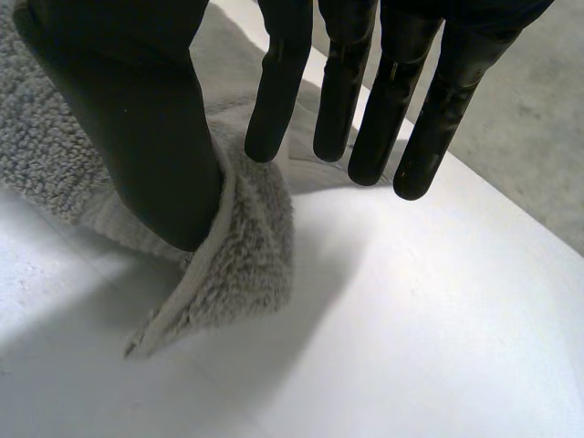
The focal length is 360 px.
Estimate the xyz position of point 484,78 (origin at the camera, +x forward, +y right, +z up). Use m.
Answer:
(0.515, 0.284, 0.198)

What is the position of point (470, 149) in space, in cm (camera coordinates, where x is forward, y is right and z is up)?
(55.9, 28.4, 10.5)

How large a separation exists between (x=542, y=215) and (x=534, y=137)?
124 millimetres

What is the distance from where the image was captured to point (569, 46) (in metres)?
0.462

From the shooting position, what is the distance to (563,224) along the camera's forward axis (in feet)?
1.773

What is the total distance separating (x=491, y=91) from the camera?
1.700ft

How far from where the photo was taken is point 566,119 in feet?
1.611

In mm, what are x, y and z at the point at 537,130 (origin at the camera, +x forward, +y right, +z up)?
(511, 358, 122)

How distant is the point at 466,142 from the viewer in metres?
0.558

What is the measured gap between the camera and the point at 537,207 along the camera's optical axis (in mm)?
547

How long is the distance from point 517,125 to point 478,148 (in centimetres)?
5.9

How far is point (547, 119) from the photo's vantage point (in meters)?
0.501

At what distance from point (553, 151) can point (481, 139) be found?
9.6cm

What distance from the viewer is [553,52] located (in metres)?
0.471

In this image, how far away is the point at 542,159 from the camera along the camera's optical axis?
1.712 ft
